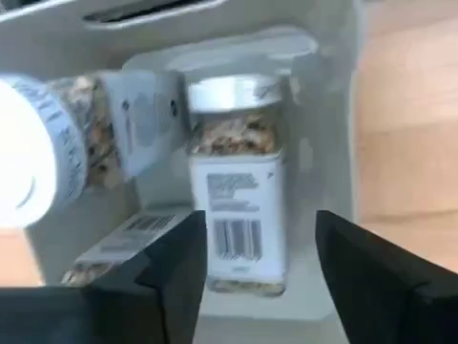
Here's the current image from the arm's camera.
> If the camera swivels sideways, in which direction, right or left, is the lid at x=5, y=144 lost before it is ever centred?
right
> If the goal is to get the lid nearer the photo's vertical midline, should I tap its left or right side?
left
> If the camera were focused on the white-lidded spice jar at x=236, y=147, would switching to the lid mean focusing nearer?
yes
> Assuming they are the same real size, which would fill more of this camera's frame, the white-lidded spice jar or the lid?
the lid
